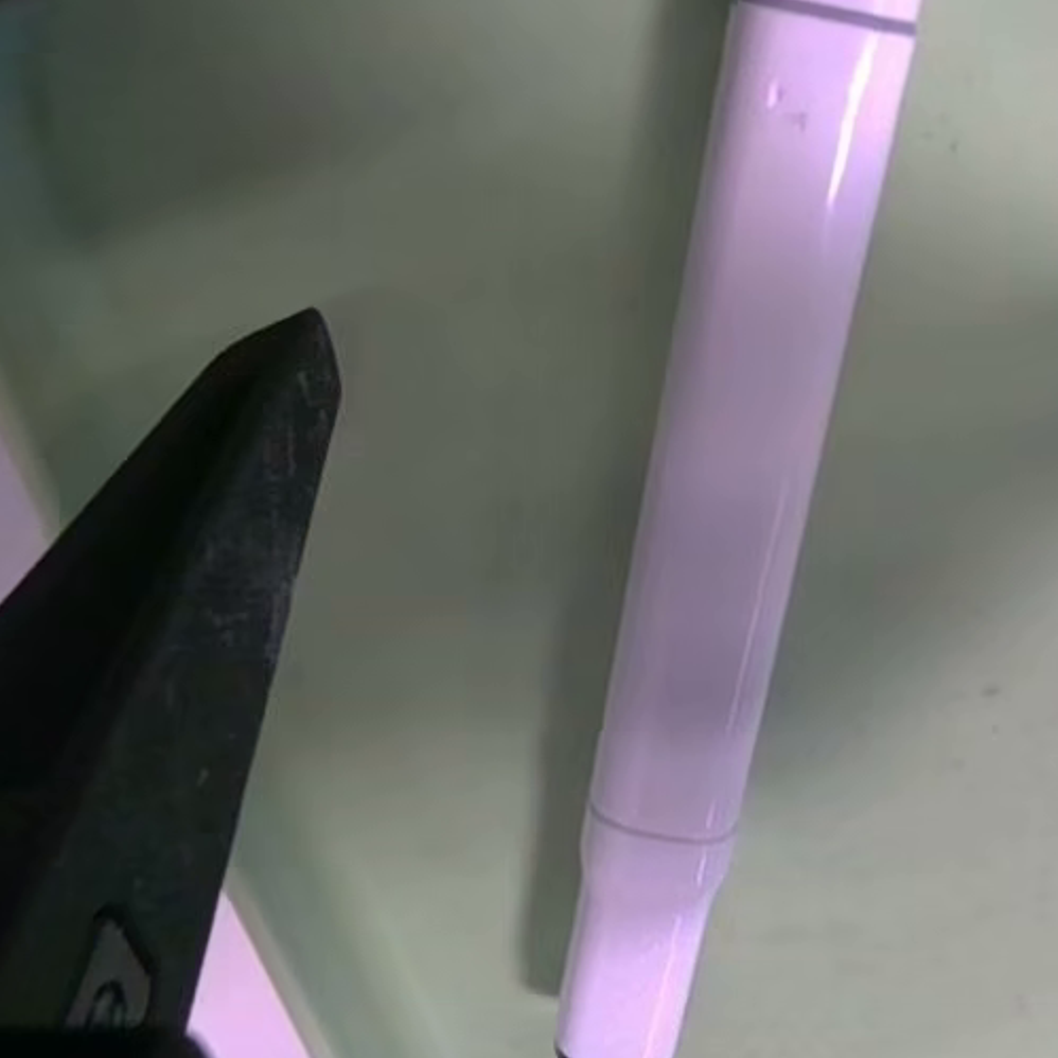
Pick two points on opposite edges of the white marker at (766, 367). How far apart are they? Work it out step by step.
True size: about 1.6 cm
Endpoints: (672, 350), (837, 380)
Apparent size = sqrt((837 - 672)^2 + (380 - 350)^2) = 168 px
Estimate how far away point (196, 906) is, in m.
0.090
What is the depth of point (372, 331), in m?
0.136
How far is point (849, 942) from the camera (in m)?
0.157
